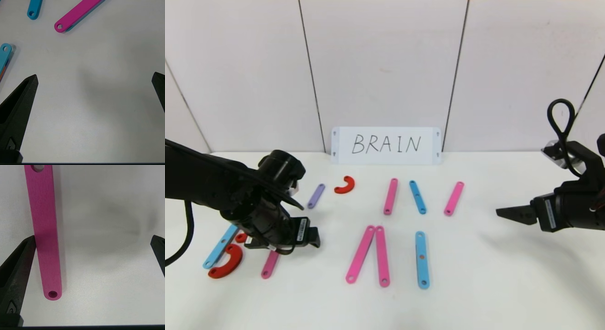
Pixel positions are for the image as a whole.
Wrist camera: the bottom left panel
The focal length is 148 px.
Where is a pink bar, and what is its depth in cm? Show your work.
Location: (45, 233)
Endpoints: (34, 233), (57, 231)
Apparent size = √((57 - 34)² + (233 - 231)²) = 23 px
Actual size ≈ 1.9 cm
Depth = focal length · actual size / apparent size = 148 · 1.9 / 23 = 12.2 cm
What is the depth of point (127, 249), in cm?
13.8
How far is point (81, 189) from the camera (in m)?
0.114
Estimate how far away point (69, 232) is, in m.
0.128
